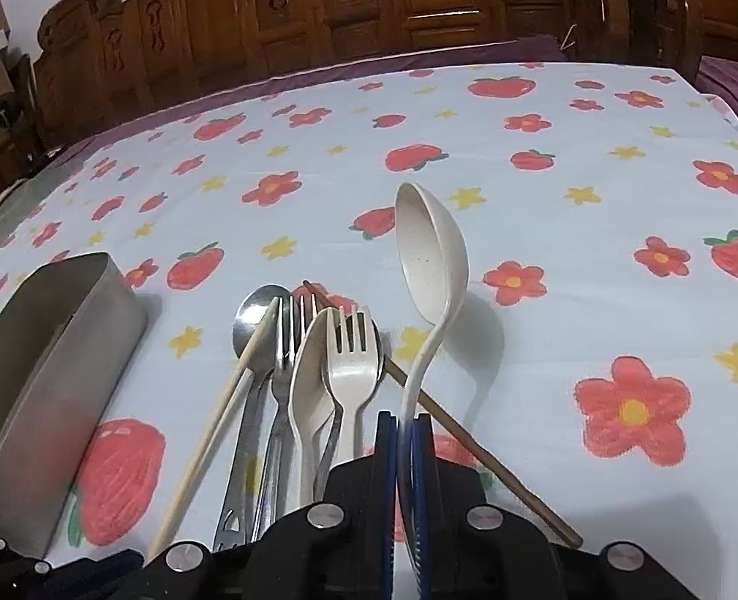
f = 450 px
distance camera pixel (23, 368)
0.283 m
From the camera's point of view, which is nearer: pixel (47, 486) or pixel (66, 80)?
pixel (47, 486)
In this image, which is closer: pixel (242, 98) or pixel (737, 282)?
pixel (737, 282)
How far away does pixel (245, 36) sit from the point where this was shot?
1.196 m
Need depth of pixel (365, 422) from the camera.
0.199 m
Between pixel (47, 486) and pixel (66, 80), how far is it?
1.959 m
